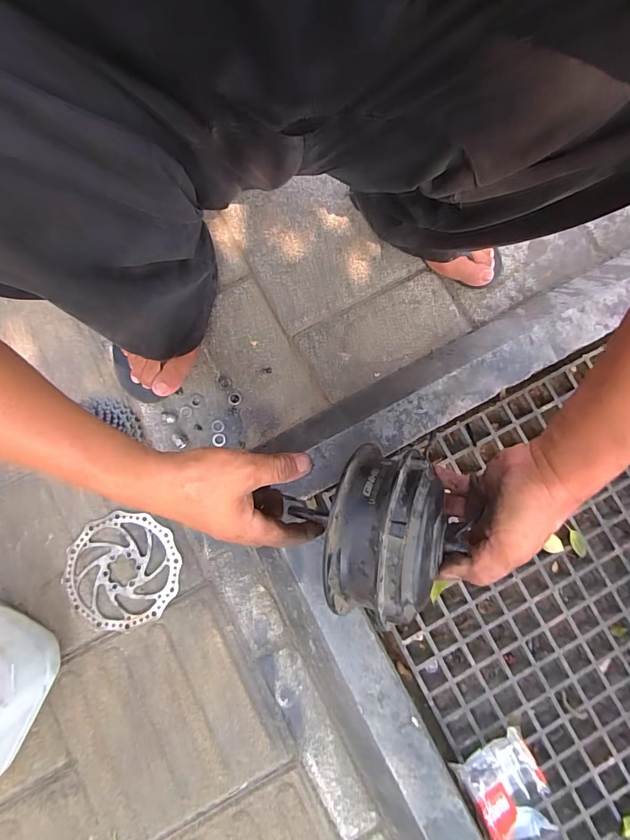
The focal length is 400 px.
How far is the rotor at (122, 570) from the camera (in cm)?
53.8
